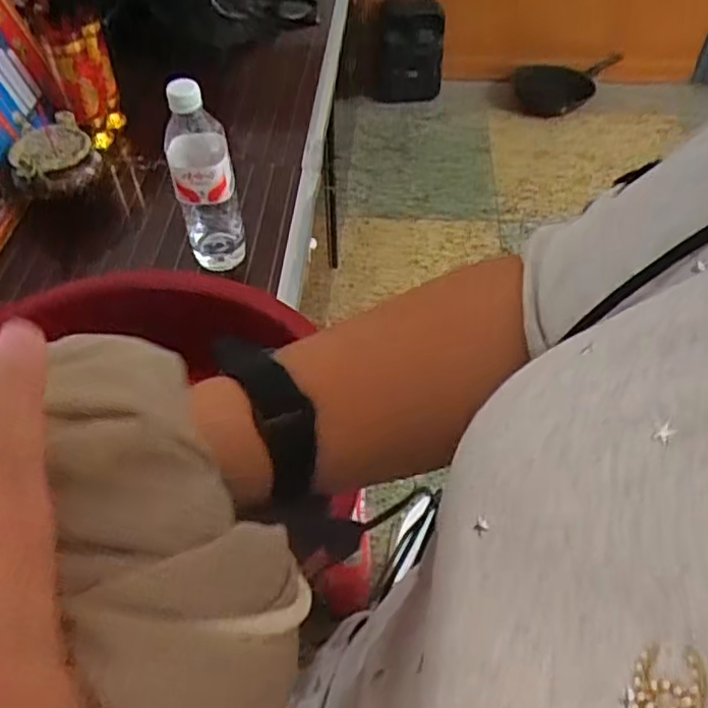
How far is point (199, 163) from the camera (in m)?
0.742
